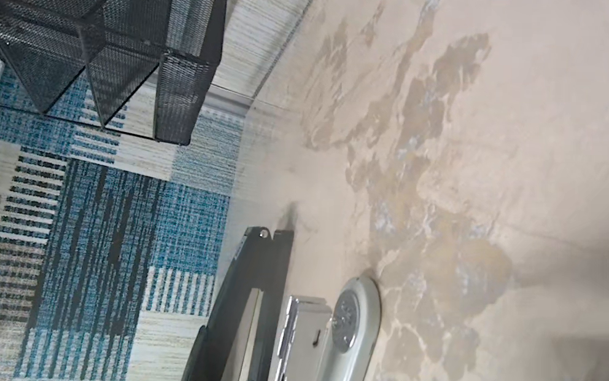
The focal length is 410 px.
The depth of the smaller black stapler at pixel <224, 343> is 33 centimeters.
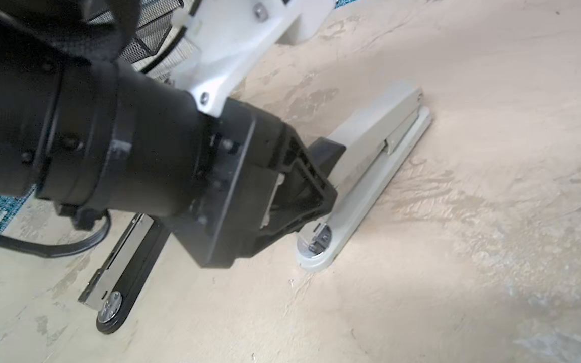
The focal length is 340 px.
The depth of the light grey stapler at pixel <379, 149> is 25 centimeters.
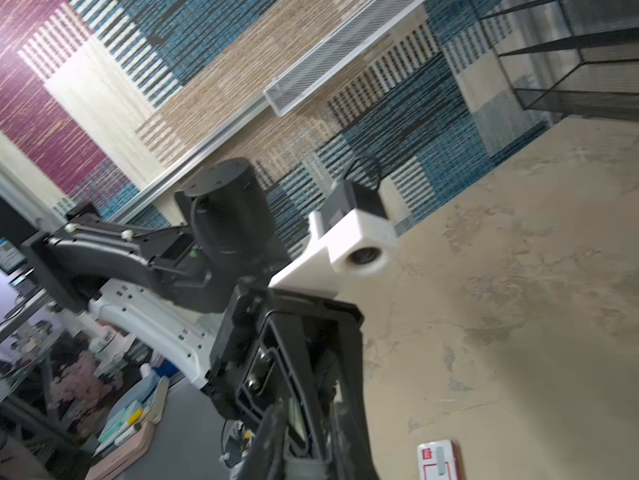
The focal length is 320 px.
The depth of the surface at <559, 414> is 32 centimeters.
